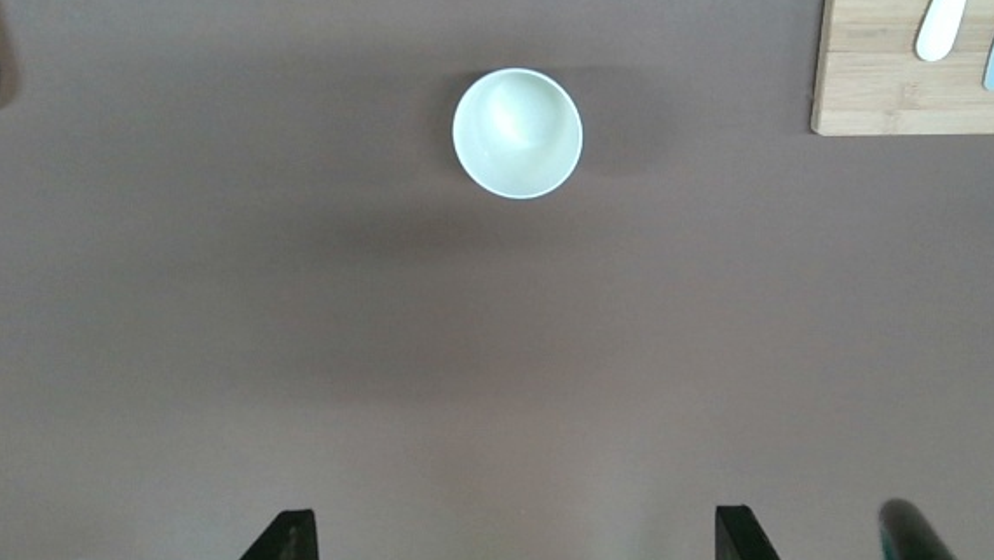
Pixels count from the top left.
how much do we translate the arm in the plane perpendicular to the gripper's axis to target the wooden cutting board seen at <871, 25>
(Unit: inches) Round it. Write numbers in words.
eight inches right, then seven inches up
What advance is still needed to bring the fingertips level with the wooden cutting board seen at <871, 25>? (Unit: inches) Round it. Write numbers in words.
eleven inches
